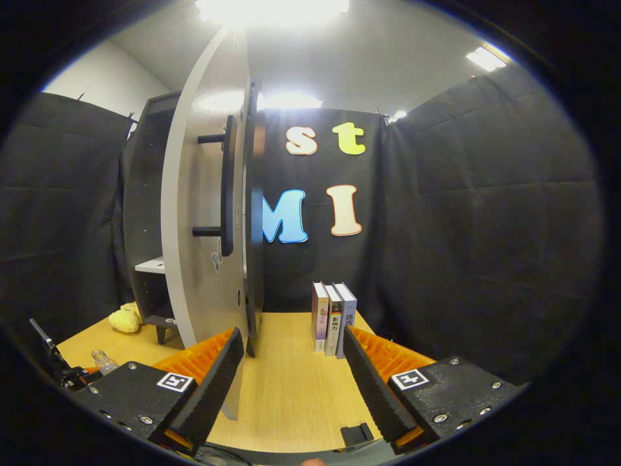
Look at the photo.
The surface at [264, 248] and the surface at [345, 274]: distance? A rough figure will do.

43 cm

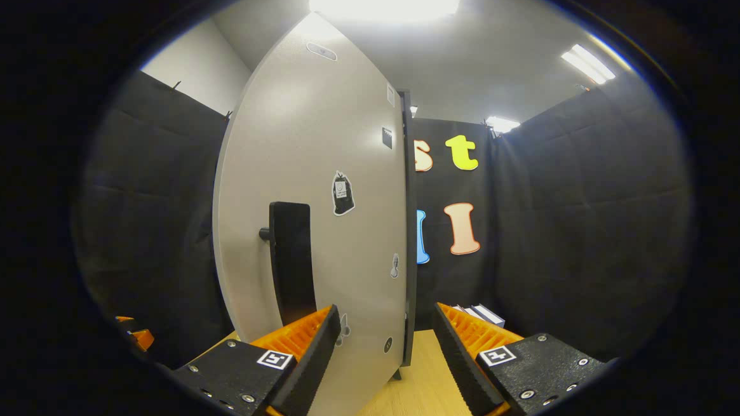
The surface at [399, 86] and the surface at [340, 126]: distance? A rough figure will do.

233 cm

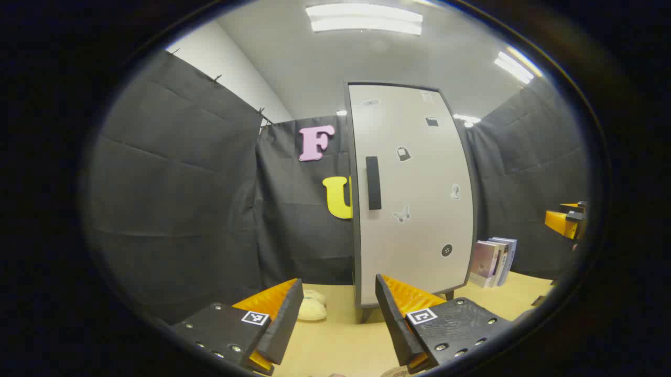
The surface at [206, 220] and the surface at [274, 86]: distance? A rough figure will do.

272 cm

